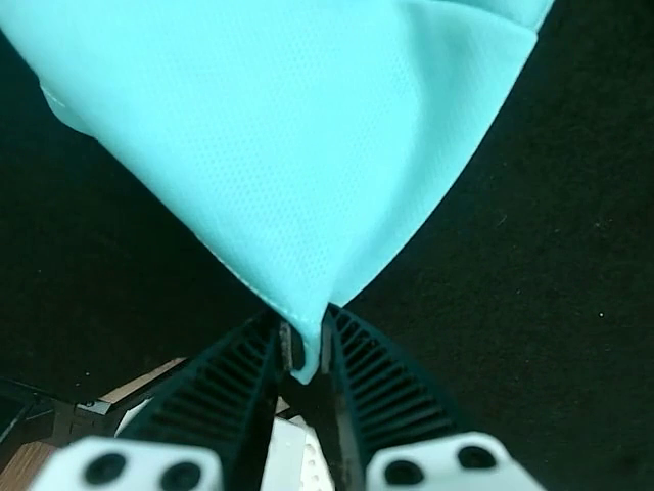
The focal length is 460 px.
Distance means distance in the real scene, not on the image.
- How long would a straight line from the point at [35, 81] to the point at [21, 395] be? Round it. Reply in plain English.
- The point at [35, 81] and the point at [21, 395] are 15 centimeters apart.
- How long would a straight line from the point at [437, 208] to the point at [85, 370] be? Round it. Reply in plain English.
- The point at [437, 208] and the point at [85, 370] are 17 centimeters apart.
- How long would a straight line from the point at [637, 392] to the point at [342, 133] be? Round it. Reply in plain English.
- The point at [637, 392] and the point at [342, 133] are 18 centimeters apart.
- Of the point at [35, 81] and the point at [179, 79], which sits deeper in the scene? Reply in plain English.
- Of the point at [35, 81] and the point at [179, 79], the camera is farther from the point at [35, 81].
